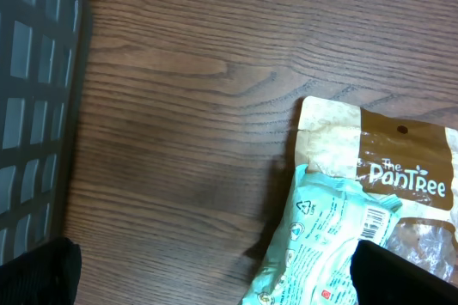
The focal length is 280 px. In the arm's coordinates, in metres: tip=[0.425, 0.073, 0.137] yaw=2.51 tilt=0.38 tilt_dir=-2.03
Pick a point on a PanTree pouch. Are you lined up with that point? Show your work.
PanTree pouch: pixel (412, 159)
Going straight down, the gripper lands at: (220, 181)
Gap right in the picture ~ 0.137 m
Gap up in the picture ~ 0.023 m
Picture right, in the arm's axes = (cos(yaw), sin(yaw)) = (cos(2.51), sin(2.51)) = (-0.807, 0.590)
Picture up, in the arm's axes = (-sin(yaw), cos(yaw)) = (-0.590, -0.807)
Move = gap right * picture right + gap up * picture up = 0.137 * (-0.807, 0.590) + 0.023 * (-0.590, -0.807) = (-0.124, 0.062) m
New position = tip + move = (0.425, 0.073) + (-0.124, 0.062) = (0.301, 0.135) m
Distance to move = sqrt((-0.124)**2 + 0.062**2) = 0.139 m
Lined up (within 0.02 m)? 0.139 >= 0.02, so no
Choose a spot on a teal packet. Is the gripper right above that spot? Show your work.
Teal packet: pixel (333, 216)
Going straight down, the gripper lands at: (220, 181)
Gap right in the picture ~ 0.075 m
Gap up in the picture ~ -0.013 m
Picture right, in the arm's axes = (cos(yaw), sin(yaw)) = (cos(2.51), sin(2.51)) = (-0.807, 0.590)
Picture up, in the arm's axes = (-sin(yaw), cos(yaw)) = (-0.590, -0.807)
Move = gap right * picture right + gap up * picture up = 0.075 * (-0.807, 0.590) + (-0.013) * (-0.590, -0.807) = (-0.053, 0.055) m
New position = tip + move = (0.425, 0.073) + (-0.053, 0.055) = (0.372, 0.128) m
Distance to move = sqrt((-0.053)**2 + 0.055**2) = 0.076 m
Lined up (within 0.02 m)? 0.076 >= 0.02, so no
